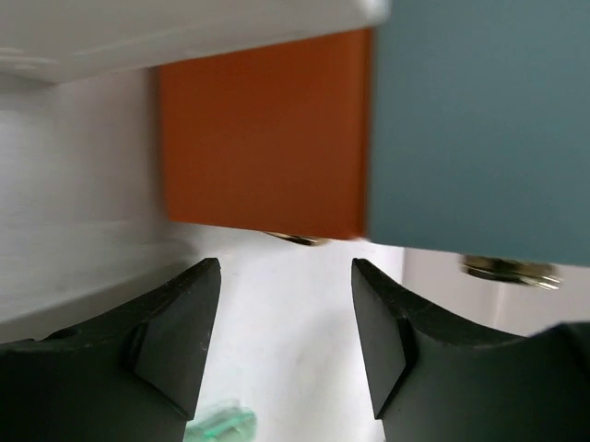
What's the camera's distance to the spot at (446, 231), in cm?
About 8.3 cm.
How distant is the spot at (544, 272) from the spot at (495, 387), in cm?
About 6.4 cm.
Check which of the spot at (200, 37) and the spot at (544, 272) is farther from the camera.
The spot at (544, 272).
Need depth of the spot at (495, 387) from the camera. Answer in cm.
About 4.7 cm.
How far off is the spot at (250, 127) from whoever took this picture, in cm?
About 10.2 cm.
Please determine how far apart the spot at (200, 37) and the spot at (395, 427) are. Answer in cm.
About 9.5 cm.
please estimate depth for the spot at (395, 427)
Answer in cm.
About 8.5 cm.
